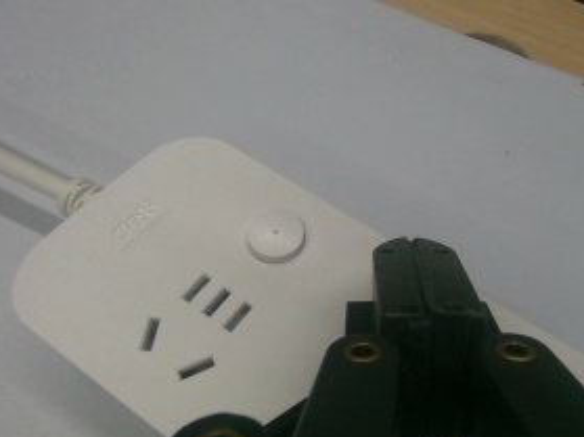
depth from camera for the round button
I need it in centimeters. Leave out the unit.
11
